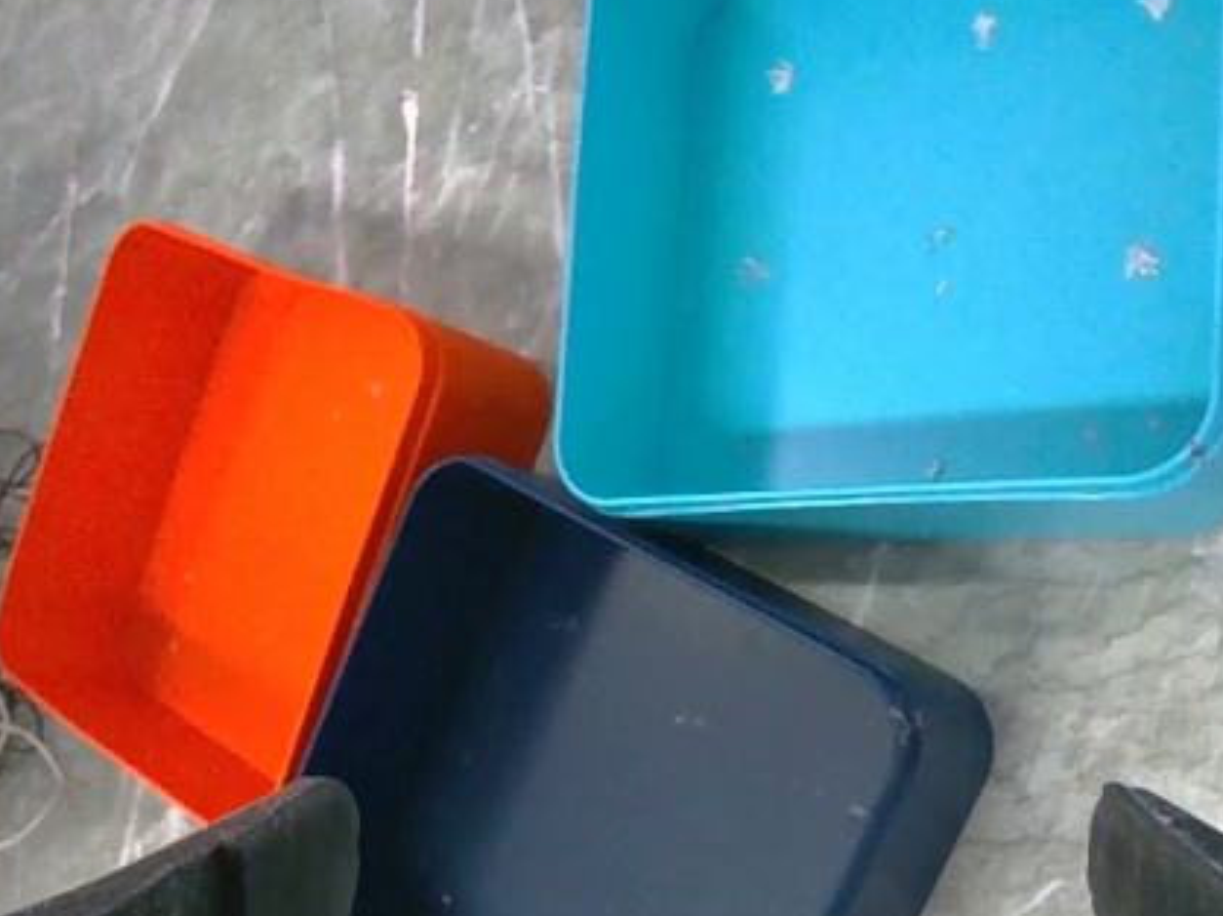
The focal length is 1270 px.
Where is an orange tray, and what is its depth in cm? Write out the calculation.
Location: (267, 405)
Edges: (166, 792), (347, 291)
Size in the image = sqrt((347 - 166)^2 + (792 - 291)^2) = 533 px
Physical size: about 20.1 cm
Distance from the camera = focal length * physical size / size in the image = 1270 * 20.1 / 533 = 47.9 cm
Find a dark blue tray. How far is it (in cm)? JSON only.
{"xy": [665, 774], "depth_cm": 40.0}
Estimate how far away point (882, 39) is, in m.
0.385
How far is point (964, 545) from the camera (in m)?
0.360
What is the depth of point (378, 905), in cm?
45.1
